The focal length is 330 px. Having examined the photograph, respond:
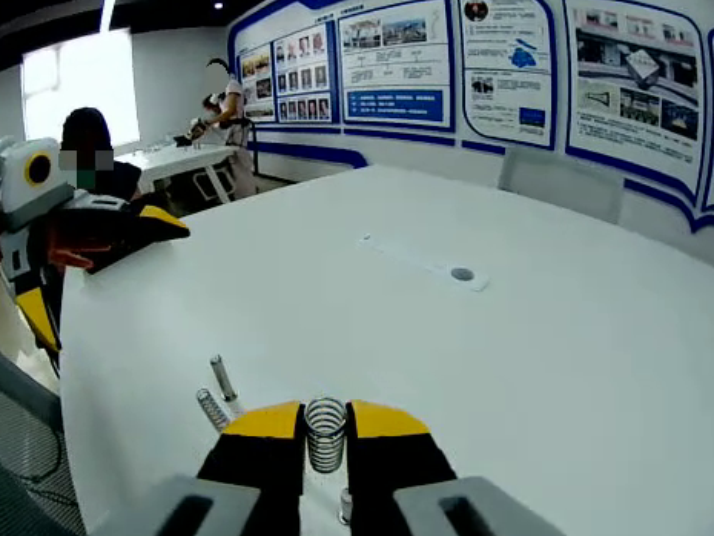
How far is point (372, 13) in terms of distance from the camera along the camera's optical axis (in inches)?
82.67

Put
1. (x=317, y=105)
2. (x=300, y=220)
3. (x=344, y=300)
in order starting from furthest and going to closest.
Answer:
(x=317, y=105)
(x=300, y=220)
(x=344, y=300)

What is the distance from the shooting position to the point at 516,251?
23.21 inches

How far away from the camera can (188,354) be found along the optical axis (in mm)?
356

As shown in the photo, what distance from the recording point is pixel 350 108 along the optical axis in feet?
8.977

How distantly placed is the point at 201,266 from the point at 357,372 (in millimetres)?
379

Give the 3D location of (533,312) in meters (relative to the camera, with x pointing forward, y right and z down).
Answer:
(0.419, 0.257, 0.067)

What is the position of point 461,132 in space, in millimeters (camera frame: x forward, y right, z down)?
(2114, 773, -960)

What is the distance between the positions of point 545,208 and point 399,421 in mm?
948

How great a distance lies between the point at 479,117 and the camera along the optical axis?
1955mm

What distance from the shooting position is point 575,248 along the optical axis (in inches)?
23.61

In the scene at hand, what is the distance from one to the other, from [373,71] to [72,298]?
2697 millimetres

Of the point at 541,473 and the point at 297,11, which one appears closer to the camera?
the point at 541,473

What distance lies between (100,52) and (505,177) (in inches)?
191.54

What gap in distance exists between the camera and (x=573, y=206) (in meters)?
0.822

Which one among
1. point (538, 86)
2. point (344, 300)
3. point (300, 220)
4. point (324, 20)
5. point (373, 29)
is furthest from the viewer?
point (324, 20)

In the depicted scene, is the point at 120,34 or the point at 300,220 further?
the point at 120,34

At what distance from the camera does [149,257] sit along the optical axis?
0.592 metres

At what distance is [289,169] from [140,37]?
118.24 inches

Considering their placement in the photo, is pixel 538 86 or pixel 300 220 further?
pixel 538 86

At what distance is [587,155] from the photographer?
5.019ft

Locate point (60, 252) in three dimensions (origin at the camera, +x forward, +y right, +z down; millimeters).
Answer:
(212, -281, -10)

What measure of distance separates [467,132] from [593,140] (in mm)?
920
